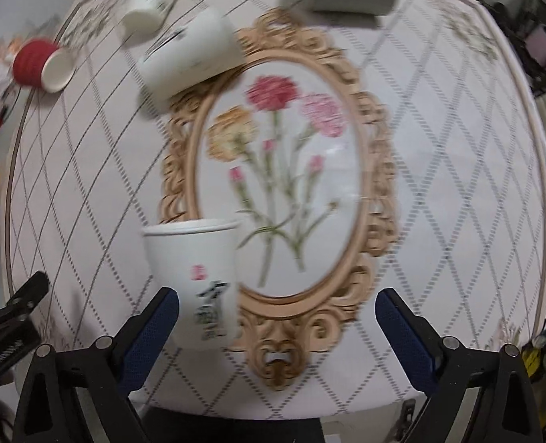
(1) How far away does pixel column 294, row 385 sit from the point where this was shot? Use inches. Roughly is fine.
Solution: That's 8 inches.
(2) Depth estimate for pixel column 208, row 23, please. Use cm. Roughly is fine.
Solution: Approximately 14 centimeters.
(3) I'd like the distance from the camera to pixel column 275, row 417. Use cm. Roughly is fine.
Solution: I'd say 19 centimeters.
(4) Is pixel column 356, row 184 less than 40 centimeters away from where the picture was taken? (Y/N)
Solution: Y
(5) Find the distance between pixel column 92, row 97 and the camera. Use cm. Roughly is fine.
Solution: 21 centimeters or so.
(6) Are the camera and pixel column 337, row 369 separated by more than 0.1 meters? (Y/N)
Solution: Y
